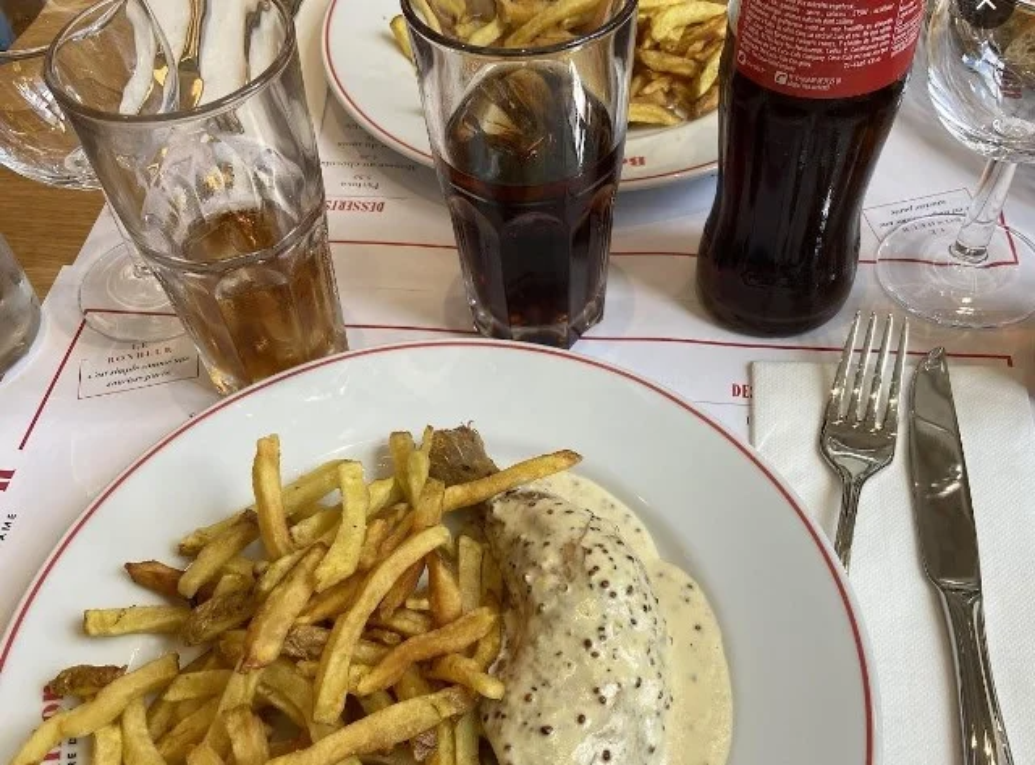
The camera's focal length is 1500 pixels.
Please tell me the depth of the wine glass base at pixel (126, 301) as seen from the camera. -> That's 23.0 inches.
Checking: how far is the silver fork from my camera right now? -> 20.1 inches or so.
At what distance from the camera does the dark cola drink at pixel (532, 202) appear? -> The dark cola drink at pixel (532, 202) sits about 20.1 inches away.
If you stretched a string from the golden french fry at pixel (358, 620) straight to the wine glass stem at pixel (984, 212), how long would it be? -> About 11.1 inches, straight-line.
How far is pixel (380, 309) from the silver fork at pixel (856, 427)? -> Approximately 7.3 inches.
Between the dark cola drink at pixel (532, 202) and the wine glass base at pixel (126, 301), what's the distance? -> It's about 6.9 inches.
